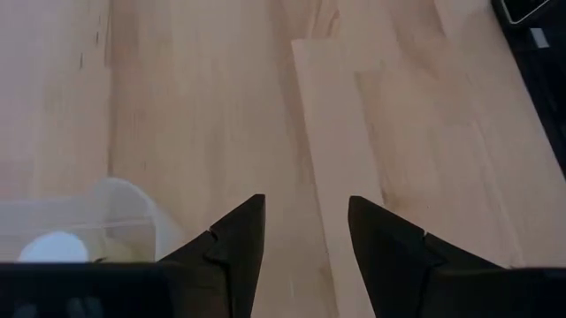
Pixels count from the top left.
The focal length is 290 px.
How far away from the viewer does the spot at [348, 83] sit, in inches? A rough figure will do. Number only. 9
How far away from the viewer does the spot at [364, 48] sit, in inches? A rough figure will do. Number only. 9
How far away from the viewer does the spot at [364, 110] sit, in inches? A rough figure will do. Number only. 9
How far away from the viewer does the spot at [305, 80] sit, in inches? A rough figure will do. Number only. 9
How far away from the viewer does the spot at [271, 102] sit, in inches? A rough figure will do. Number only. 8
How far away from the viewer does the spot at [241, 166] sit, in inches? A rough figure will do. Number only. 8
